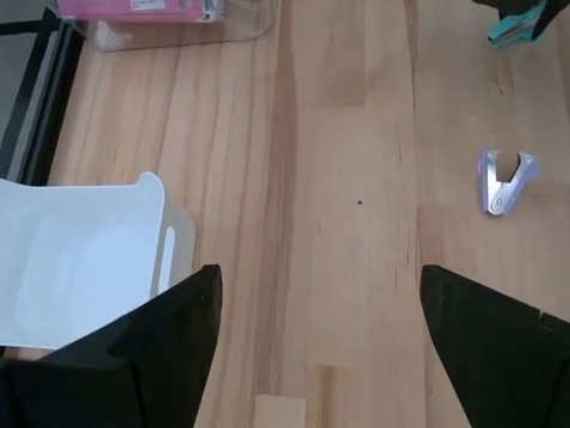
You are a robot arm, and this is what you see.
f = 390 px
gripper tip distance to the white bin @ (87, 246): 34.7 centimeters.
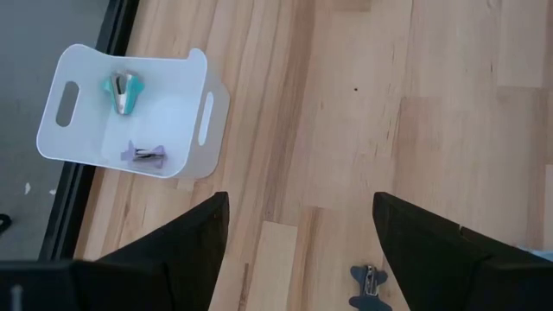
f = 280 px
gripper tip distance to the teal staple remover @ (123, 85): 36.4 centimeters.
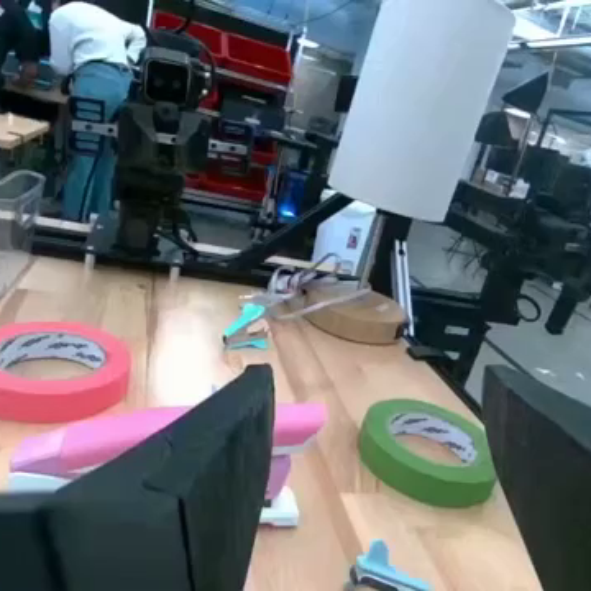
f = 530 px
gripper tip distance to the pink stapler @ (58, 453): 24.7 centimeters.
